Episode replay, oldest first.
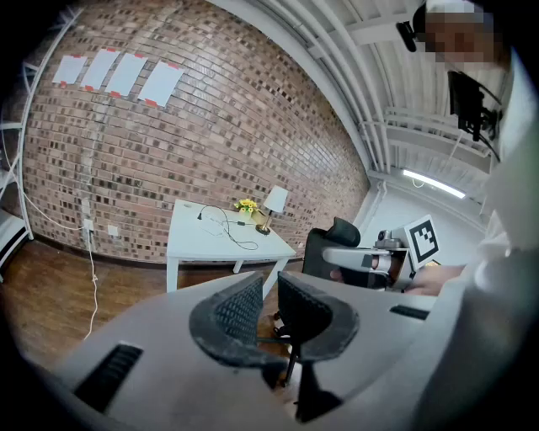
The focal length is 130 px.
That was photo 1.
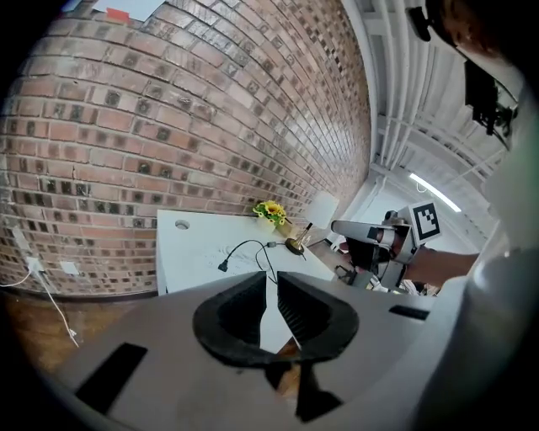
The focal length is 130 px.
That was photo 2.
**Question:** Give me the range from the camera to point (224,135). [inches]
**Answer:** 17.2 inches

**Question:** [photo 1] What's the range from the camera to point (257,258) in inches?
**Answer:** 28.4 inches

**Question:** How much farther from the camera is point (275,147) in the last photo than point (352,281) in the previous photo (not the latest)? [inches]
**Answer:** 17.5 inches

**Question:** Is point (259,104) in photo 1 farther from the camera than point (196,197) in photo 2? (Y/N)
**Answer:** Y

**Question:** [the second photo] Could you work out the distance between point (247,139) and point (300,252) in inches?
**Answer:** 25.7 inches

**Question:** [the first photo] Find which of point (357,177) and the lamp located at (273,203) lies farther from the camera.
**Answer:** point (357,177)

